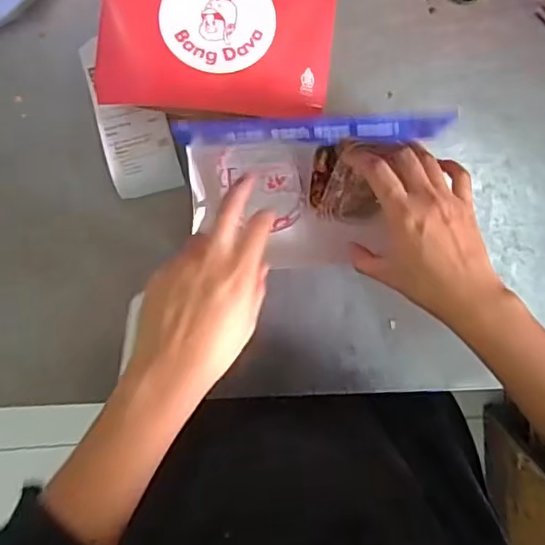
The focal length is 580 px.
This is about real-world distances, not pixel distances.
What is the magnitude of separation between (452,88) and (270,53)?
0.607ft

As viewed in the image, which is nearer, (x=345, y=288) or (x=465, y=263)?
(x=465, y=263)

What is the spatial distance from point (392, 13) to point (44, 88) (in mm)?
307

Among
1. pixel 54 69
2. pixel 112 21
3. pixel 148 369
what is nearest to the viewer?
pixel 148 369

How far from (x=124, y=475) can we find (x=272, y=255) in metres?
0.219

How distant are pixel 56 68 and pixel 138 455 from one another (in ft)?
1.027

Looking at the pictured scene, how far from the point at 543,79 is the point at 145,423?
0.426 metres

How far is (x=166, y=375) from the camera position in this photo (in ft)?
1.189

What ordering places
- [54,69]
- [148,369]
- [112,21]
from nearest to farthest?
[148,369] < [112,21] < [54,69]

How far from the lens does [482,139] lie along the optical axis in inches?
20.02

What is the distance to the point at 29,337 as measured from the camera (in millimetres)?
515

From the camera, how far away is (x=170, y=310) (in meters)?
0.369

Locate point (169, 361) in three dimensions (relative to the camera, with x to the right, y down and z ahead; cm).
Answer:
(-6.1, 4.9, 36.4)

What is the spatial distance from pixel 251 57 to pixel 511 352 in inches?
10.30

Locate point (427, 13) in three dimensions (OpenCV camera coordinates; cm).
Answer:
(13.7, -22.5, 47.4)

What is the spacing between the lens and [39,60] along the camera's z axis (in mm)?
465

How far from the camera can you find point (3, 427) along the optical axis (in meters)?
1.425

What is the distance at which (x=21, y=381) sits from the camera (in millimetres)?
515

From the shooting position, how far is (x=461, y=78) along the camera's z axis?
19.31 inches

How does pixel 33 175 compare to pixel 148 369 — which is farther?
pixel 33 175

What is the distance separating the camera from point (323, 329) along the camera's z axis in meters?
0.532

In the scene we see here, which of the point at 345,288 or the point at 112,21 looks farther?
the point at 345,288

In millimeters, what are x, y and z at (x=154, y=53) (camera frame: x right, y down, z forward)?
(-85, -156, 395)
